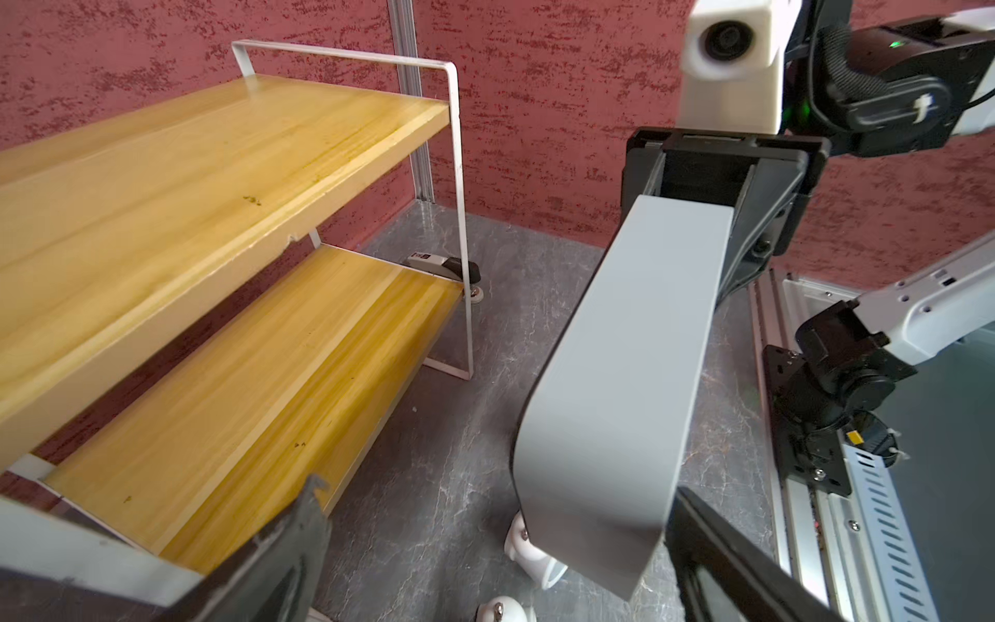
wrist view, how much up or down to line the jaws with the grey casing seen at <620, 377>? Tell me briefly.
Just 1.0 inches up.
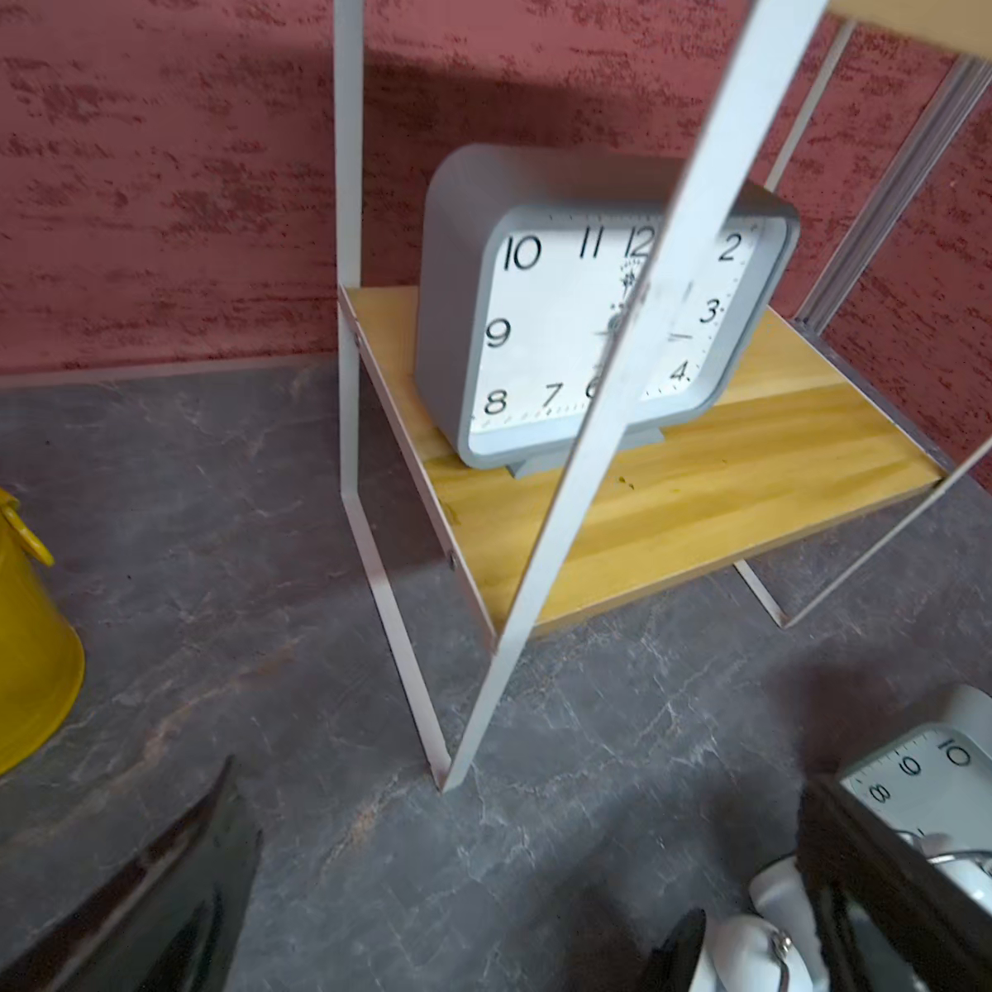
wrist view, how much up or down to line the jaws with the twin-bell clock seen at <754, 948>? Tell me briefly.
Just 5.6 inches down.
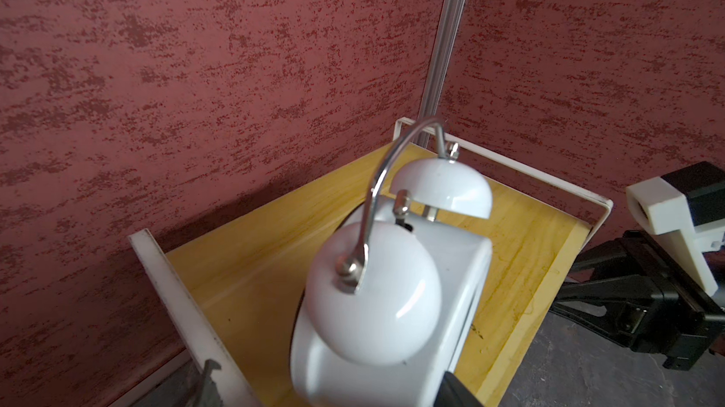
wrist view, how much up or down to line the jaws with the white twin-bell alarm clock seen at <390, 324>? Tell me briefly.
Just 1.4 inches up.
